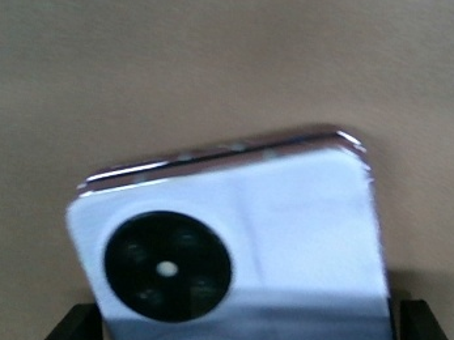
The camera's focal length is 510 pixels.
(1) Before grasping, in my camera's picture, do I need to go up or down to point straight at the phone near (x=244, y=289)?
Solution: Up.
